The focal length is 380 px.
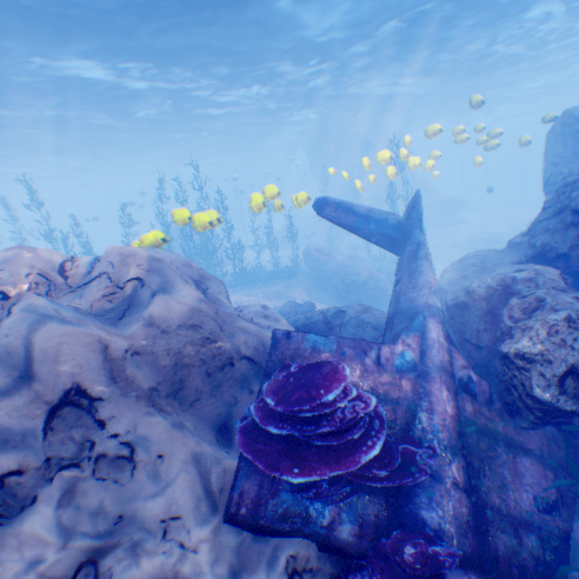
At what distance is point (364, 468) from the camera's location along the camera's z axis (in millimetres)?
4397

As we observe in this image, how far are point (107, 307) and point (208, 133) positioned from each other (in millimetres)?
35209

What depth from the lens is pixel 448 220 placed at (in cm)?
3698

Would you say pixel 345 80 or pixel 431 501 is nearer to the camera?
pixel 431 501

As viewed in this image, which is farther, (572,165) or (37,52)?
(37,52)

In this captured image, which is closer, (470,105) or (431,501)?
(431,501)

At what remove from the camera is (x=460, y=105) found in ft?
137

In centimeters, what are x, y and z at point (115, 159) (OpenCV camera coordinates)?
(-1913, -1445, 4288)

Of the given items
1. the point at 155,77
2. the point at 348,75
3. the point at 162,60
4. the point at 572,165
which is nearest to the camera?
the point at 572,165

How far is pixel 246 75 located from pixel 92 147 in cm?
1988

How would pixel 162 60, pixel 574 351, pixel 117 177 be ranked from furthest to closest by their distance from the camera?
1. pixel 117 177
2. pixel 162 60
3. pixel 574 351

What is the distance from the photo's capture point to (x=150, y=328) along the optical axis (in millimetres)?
5367

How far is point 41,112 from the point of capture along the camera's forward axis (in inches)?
973

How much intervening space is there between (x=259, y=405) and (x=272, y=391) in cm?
31

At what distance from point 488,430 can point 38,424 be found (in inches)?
224

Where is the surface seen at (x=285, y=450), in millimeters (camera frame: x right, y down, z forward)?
(-35, 1815, 4266)

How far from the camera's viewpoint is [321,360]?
4762 millimetres

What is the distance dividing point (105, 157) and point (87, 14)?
28668mm

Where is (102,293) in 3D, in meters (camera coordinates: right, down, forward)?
(-2.93, 0.06, 6.13)

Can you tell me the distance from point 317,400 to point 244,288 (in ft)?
65.3

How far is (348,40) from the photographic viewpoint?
67.1 feet

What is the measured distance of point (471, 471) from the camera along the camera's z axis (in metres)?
4.91

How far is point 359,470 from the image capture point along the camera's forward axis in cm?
437
